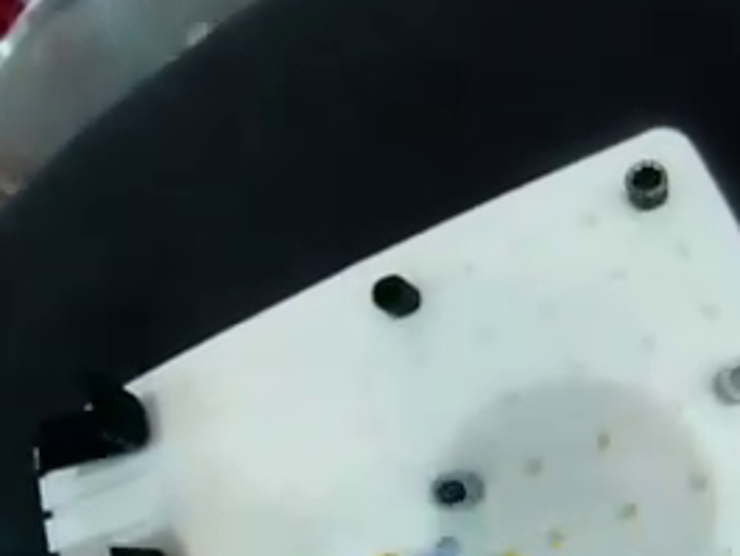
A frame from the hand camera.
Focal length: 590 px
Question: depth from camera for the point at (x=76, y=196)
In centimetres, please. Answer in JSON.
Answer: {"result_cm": 30.3}

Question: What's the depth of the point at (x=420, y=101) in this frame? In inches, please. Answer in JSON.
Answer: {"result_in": 8.2}

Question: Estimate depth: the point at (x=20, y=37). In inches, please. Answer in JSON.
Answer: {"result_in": 101.3}

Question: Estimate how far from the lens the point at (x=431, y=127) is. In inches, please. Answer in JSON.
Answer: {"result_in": 8.0}

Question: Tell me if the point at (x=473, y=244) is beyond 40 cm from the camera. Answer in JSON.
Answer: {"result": false}

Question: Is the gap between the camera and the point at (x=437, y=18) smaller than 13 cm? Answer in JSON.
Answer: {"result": false}

